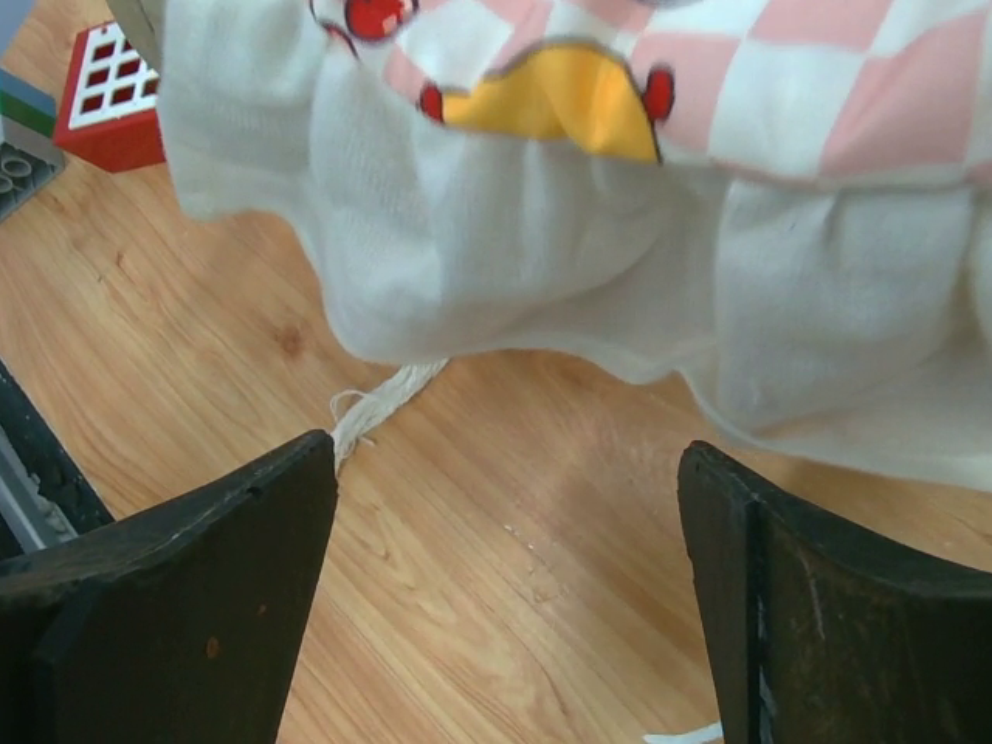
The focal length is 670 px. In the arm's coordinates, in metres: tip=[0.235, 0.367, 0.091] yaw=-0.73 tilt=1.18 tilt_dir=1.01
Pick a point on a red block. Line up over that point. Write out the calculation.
Red block: pixel (107, 132)
Spot straight below the gripper: (604, 479)
Gap right in the picture ≈ -0.228 m
Gap up in the picture ≈ 0.171 m
Picture right, in the arm's axes = (cos(yaw), sin(yaw)) = (cos(-0.73), sin(-0.73)) = (0.745, -0.667)
Picture up, in the arm's axes = (-sin(yaw), cos(yaw)) = (0.667, 0.745)
Move = gap right · picture right + gap up · picture up = -0.228 · (0.745, -0.667) + 0.171 · (0.667, 0.745) = (-0.056, 0.279) m
New position = tip + move = (0.235, 0.367) + (-0.056, 0.279) = (0.179, 0.646) m
Length of the move = √((-0.056)² + 0.279²) = 0.285 m
Lined up before the move (within 0.02 m)? 0.285 ≥ 0.02, so no
